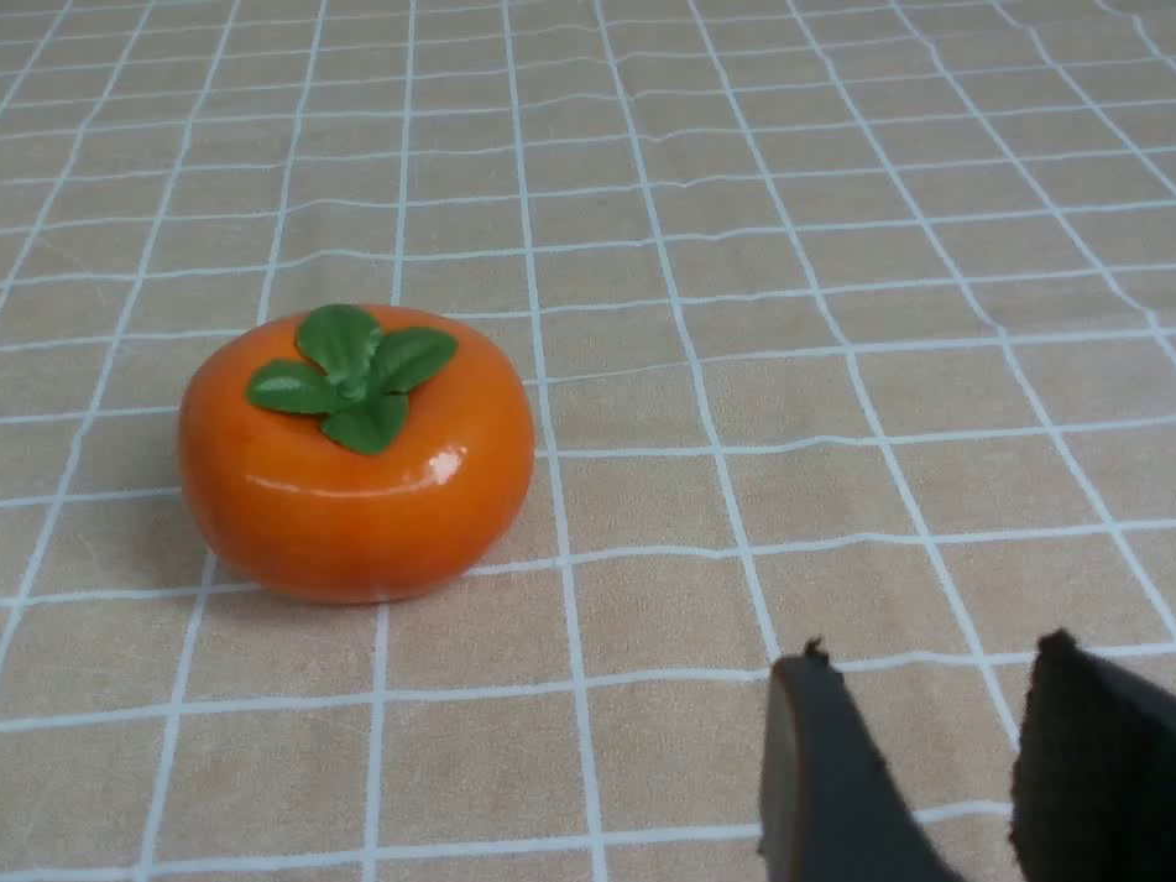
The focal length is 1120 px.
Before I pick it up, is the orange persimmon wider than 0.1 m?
No
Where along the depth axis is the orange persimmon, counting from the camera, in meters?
0.253
